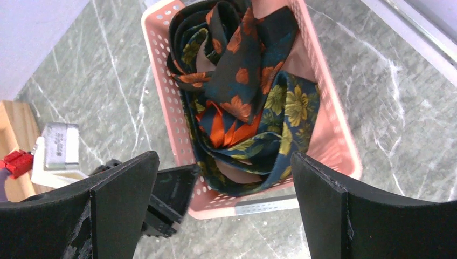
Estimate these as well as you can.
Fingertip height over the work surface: 20.6 centimeters
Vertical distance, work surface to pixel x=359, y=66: 0.0 centimeters
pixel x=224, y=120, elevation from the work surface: 3.0 centimeters
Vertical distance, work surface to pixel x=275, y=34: 3.3 centimeters
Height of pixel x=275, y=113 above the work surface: 3.0 centimeters
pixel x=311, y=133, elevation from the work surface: 2.5 centimeters
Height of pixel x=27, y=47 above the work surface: 3.7 centimeters
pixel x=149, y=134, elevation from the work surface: 0.0 centimeters
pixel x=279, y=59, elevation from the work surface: 2.5 centimeters
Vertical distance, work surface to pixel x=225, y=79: 6.5 centimeters
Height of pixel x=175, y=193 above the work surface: 11.1 centimeters
